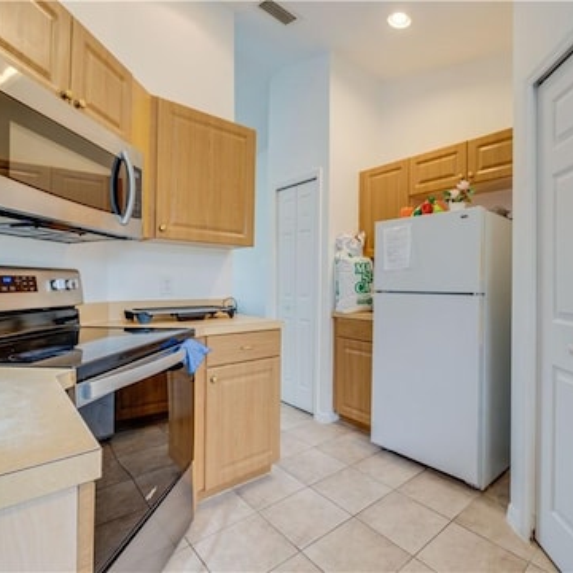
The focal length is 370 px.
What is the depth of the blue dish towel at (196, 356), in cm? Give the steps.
Edge pixels: (193, 338), (193, 374)
Physical size ≈ 14.0 cm
Size in the image = 374 − 338 = 36 px
Depth = focal length × physical size ÷ size in the image = 370 × 14.0 ÷ 36 = 143.9 cm
